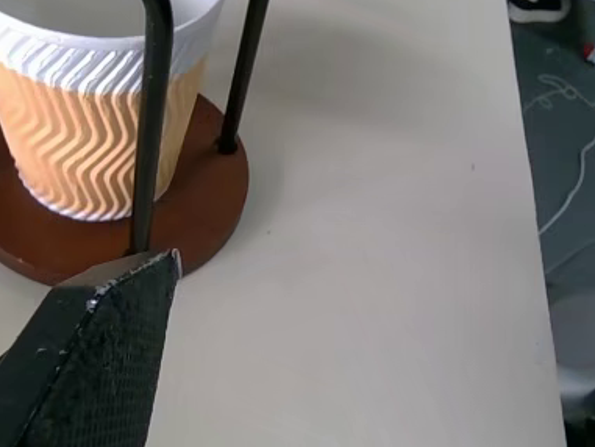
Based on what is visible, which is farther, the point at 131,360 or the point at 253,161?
the point at 253,161

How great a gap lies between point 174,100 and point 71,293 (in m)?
0.108

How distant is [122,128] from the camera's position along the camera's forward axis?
17.6 centimetres

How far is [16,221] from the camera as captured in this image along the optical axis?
20.9cm

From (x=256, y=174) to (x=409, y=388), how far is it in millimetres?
105

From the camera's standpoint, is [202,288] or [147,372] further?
[202,288]

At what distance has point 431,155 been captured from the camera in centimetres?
29.0

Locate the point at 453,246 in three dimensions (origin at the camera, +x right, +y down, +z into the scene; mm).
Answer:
(67, 10, 262)

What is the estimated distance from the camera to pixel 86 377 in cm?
6.8

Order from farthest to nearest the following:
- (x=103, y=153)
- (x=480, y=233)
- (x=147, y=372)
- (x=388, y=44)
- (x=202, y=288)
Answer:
(x=388, y=44)
(x=480, y=233)
(x=202, y=288)
(x=103, y=153)
(x=147, y=372)

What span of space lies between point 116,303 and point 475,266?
0.207 m

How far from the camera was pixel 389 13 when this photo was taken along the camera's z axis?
0.348 meters

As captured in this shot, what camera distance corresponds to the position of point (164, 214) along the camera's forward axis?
0.223 meters

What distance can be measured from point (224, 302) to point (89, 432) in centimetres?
15.2

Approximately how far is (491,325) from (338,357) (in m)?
0.068

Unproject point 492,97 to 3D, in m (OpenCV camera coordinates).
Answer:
(0.107, -0.069, 0.331)

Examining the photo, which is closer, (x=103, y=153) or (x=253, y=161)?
(x=103, y=153)

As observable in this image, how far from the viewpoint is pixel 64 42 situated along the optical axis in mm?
147

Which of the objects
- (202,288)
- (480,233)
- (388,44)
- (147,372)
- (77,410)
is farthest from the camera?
(388,44)

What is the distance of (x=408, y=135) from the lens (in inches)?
11.60

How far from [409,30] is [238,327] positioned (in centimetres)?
21.1

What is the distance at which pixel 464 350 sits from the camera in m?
0.234

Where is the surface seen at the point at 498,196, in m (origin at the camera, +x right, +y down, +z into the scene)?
(0.096, -0.013, 0.288)
